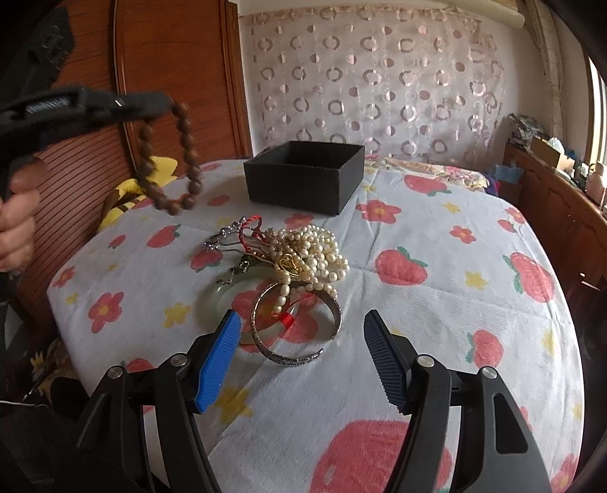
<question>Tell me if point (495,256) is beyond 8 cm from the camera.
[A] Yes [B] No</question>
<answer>A</answer>
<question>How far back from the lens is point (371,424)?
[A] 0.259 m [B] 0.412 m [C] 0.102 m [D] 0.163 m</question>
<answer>C</answer>
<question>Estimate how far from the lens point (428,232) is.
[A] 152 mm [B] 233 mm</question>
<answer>B</answer>
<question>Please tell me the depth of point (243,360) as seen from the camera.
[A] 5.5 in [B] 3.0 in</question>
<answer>A</answer>
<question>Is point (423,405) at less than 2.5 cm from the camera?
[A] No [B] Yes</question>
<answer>A</answer>
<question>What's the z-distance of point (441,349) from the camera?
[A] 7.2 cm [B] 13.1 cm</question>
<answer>B</answer>
